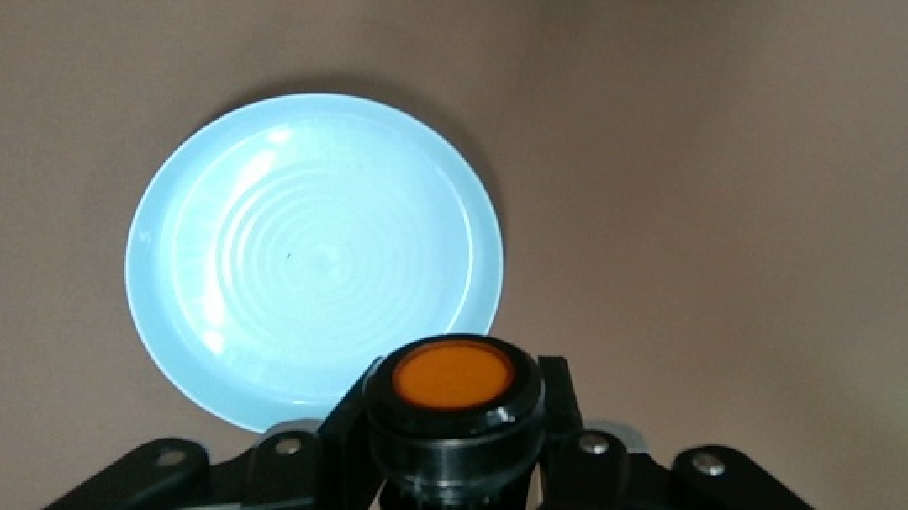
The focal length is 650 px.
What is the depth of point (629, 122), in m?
0.367
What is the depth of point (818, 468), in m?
0.448
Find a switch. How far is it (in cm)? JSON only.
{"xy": [453, 382], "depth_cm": 12.6}
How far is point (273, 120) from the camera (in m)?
0.317
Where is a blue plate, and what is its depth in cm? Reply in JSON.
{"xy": [266, 263], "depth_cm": 33.6}
